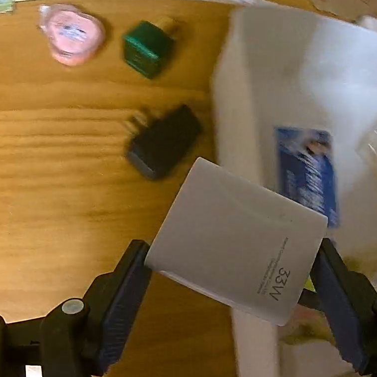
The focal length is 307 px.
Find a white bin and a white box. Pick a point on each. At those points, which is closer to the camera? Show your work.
White bin: at (252, 340), depth ≈ 17.1 cm
White box: at (237, 240), depth ≈ 10.0 cm
Compare the depths: 10.0 < 17.1
Closer: white box
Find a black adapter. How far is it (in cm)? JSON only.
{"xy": [163, 141], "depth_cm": 21.3}
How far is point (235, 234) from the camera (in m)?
0.101
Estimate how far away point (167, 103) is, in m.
0.244
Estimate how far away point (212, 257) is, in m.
0.098
